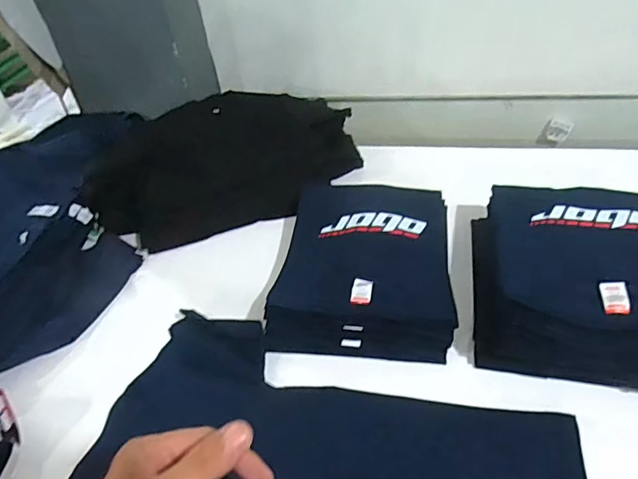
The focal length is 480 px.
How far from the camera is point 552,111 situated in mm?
1310

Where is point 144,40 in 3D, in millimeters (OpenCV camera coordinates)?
(-411, -470, 1124)

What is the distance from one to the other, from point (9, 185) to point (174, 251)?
437 mm

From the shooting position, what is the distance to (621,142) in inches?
51.12

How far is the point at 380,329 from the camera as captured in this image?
765mm

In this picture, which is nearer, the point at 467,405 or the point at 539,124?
the point at 467,405

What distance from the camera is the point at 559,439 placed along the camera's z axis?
636mm

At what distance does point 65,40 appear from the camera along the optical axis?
1153 mm

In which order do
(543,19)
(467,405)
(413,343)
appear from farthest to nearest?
1. (543,19)
2. (413,343)
3. (467,405)

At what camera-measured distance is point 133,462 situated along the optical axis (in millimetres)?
273

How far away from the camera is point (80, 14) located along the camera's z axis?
1114 millimetres

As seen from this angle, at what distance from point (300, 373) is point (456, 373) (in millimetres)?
243

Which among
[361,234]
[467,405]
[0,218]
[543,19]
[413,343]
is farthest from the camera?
[543,19]

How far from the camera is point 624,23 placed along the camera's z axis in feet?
3.975

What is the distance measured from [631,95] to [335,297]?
1039 mm

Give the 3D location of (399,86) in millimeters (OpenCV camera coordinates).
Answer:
(222, -420, 1309)

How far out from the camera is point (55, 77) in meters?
1.217

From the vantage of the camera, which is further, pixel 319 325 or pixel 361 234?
pixel 361 234

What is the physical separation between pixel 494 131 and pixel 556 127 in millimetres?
158

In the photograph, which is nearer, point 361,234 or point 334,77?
point 361,234

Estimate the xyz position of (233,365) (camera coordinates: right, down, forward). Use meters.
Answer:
(-0.138, 0.204, 0.769)

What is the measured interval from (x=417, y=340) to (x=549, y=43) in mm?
944

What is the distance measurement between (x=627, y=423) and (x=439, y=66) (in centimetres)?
95.7
